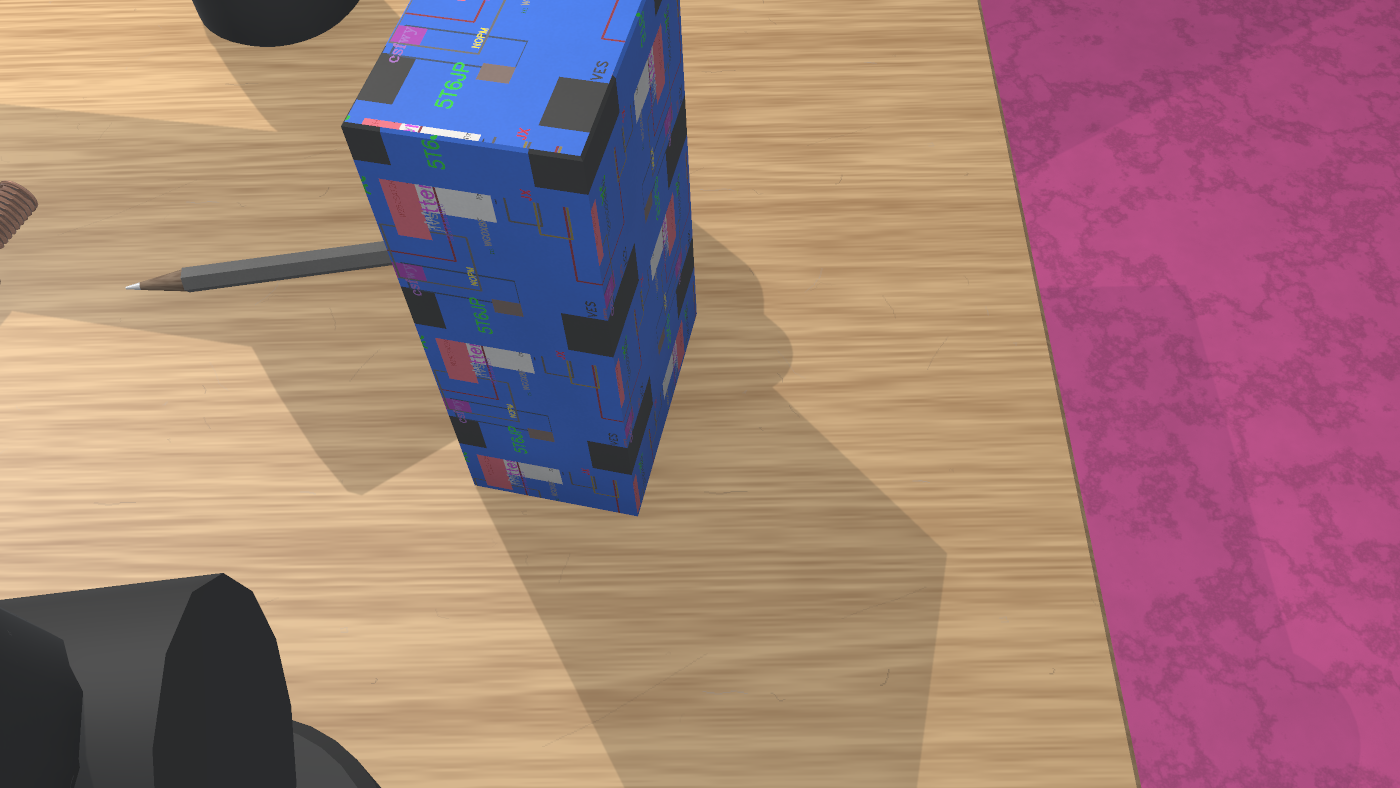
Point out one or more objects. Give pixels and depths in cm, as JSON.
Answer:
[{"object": "box", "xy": [539, 229], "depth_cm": 29.4}]

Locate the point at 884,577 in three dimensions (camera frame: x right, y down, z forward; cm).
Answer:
(6.0, 6.0, 39.5)

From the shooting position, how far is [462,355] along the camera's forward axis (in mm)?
350

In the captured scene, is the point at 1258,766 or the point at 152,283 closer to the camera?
the point at 152,283

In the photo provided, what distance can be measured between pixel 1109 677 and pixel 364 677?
9.14 inches

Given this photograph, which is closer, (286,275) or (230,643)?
(230,643)

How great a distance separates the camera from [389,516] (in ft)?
1.357

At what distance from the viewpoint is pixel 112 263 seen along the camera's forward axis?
48.1 centimetres

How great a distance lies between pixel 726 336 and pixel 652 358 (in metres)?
0.070

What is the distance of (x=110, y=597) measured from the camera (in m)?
0.231

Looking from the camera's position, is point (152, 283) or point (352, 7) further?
point (352, 7)

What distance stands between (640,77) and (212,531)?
8.76 inches

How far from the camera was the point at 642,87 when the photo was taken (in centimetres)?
31.3

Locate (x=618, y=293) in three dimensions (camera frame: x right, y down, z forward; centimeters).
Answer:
(-2.2, -2.7, 32.6)

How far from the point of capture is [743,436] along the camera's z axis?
42.7cm

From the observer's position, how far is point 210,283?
466 mm

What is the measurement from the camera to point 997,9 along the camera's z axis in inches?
70.88

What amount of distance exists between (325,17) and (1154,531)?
41.81 inches
